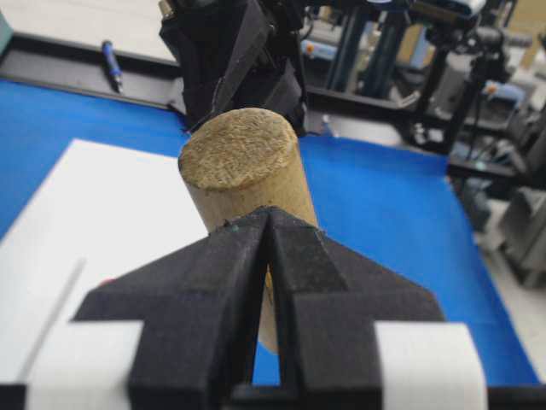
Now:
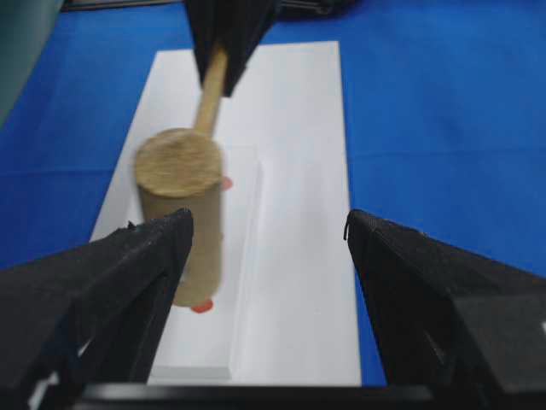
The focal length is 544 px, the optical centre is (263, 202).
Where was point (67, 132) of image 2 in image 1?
out of view
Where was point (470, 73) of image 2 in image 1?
[363, 230]
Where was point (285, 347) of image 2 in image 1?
out of view
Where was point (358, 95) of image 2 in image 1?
hidden
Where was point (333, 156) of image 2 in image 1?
hidden
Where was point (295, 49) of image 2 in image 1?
hidden
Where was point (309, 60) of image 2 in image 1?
hidden
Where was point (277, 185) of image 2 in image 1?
hidden
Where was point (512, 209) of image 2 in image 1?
hidden
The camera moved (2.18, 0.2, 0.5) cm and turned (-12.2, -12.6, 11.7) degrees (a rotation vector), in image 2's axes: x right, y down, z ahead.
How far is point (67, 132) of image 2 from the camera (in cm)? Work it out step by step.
Match in image 1: out of view, so can't triangulate
Depth by eye ≈ 60.5 cm
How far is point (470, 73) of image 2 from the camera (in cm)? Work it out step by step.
Match in image 1: (363, 230)
Lens distortion: small
Without the rotation = (363, 230) rotated by (12.2, 12.6, -11.7) degrees = (488, 76)
Disparity in x = 488 − 470 = 18 px
Pixels from centre = 488 − 263 = 225 px
Depth = (focal length × move right − pixels from centre × move ahead) ÷ disparity = (544 × 2.18 − 225 × 0.5) ÷ 18 = (1185.92 − 112.5) ÷ 18 = 1073.42 ÷ 18 = 59.6 cm
